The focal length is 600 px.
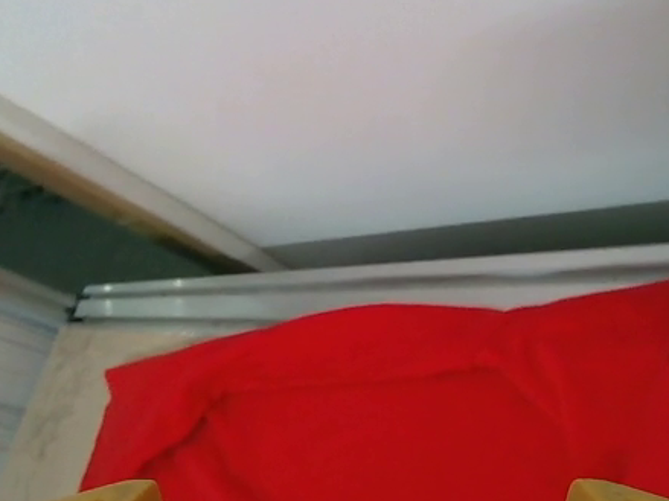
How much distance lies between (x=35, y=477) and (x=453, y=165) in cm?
51.2

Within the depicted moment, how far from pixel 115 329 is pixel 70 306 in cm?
17.5

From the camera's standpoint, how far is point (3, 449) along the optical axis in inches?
27.73

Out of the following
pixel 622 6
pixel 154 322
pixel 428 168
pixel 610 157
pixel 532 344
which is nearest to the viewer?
pixel 622 6

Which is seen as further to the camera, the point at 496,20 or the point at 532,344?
the point at 532,344

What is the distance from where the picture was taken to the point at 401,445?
0.993 feet

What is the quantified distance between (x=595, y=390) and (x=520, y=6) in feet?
0.495

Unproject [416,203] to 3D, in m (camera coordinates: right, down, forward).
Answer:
(0.054, -0.030, 0.394)

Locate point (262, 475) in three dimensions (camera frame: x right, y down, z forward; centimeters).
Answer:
(-4.4, 13.9, 36.2)

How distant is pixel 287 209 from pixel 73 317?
393mm

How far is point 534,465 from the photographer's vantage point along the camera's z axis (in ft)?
0.821

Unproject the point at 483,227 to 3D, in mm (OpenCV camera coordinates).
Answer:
(99, -15, 396)

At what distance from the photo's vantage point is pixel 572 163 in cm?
30.3

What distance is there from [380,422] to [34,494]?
424 mm

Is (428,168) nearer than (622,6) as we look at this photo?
No

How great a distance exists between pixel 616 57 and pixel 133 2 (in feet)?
0.708

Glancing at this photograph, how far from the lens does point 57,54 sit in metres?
0.362

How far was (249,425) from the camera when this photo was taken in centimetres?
39.2

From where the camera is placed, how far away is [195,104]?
14.36 inches

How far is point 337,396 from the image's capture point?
35.0 cm

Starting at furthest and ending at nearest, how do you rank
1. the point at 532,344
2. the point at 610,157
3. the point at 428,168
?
1. the point at 428,168
2. the point at 610,157
3. the point at 532,344

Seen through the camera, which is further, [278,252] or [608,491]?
[278,252]

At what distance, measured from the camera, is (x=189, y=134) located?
405mm
